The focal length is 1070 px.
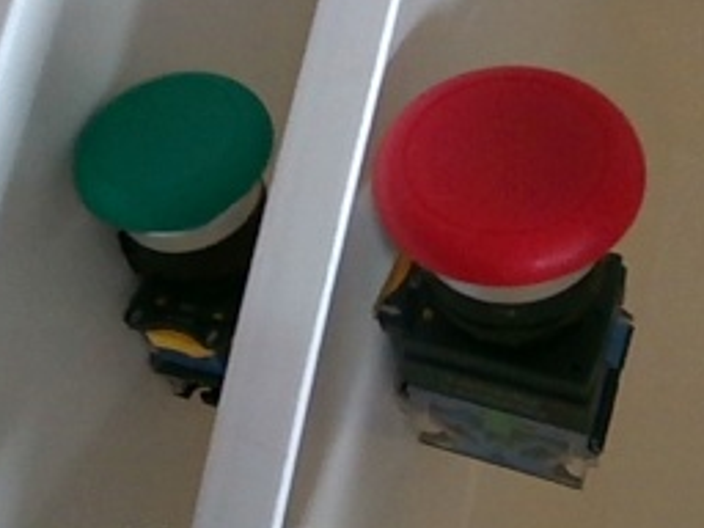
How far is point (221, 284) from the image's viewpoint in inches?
8.86

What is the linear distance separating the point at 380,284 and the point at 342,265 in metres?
0.012

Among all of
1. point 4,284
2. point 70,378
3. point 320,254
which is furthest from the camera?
point 70,378

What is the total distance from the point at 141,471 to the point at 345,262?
101mm

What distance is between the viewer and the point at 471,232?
151mm

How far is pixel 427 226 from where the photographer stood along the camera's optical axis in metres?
0.153

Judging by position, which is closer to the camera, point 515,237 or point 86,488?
point 515,237

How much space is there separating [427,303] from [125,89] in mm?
80

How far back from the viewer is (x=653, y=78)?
32.9 centimetres

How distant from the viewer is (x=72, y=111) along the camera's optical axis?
0.658 ft

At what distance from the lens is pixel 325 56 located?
0.498 ft

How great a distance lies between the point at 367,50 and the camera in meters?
0.151

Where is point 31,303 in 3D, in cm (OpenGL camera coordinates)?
(-6.1, -0.8, -20.1)

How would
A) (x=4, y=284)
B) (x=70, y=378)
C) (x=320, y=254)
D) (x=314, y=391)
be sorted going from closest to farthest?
(x=320, y=254) < (x=314, y=391) < (x=4, y=284) < (x=70, y=378)

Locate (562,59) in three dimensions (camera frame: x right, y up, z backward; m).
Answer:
(0.051, 0.050, -0.262)

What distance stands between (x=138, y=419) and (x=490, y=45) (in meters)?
0.114

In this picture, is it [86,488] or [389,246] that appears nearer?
[389,246]

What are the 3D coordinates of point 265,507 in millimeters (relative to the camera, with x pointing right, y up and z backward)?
(-11, -31, -138)

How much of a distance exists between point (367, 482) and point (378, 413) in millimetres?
13

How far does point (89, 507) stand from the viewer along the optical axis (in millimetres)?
229

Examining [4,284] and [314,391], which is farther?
[4,284]

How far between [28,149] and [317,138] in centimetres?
6.9

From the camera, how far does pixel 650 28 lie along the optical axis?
1.014ft
